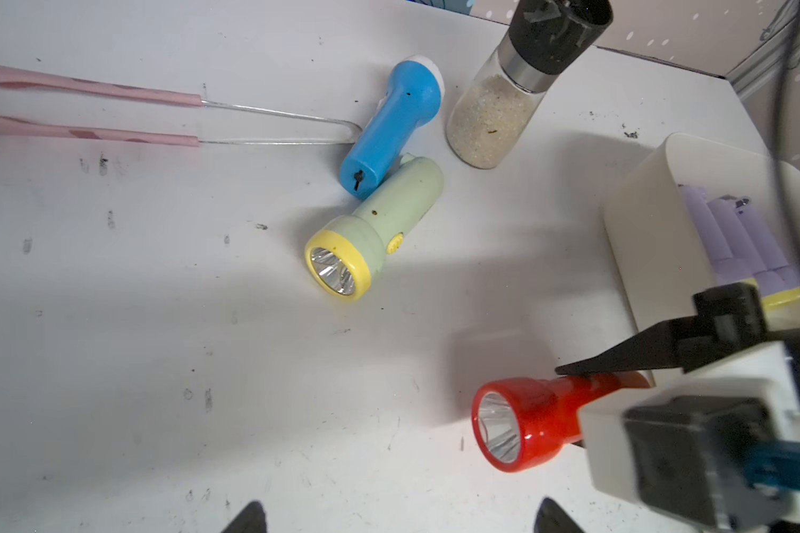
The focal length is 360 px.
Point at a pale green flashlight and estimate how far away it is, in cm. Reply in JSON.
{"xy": [349, 248], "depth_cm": 20.7}
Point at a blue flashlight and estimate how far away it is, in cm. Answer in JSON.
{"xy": [409, 104], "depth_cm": 27.3}
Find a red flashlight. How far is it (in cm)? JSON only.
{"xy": [523, 410], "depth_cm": 18.5}
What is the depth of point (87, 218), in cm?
20.8
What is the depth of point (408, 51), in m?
0.354
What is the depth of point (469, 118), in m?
0.298
